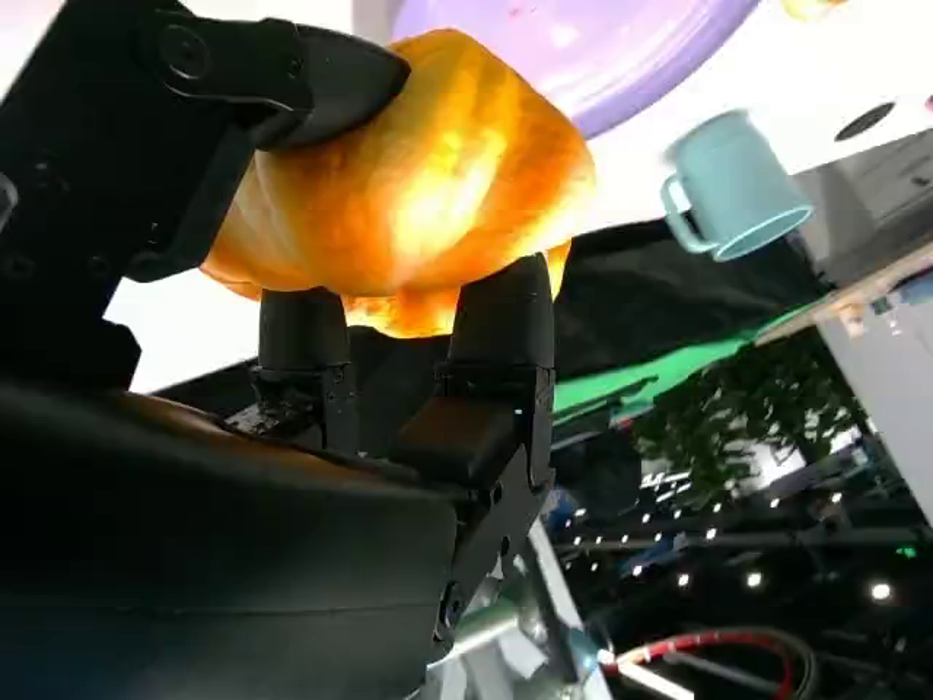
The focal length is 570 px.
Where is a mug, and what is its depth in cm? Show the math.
Pixel: (731, 188)
Opposite edges: (685, 134), (761, 247)
Apparent size = √((761 − 685)² + (247 − 134)²) = 136 px
Physical size ≈ 11.1 cm
Depth = focal length × physical size / apparent size = 570 × 11.1 / 136 = 46.5 cm
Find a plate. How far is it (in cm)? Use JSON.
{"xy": [582, 53], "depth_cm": 29.4}
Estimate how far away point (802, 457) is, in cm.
400.8
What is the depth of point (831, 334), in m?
2.550
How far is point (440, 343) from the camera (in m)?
0.872
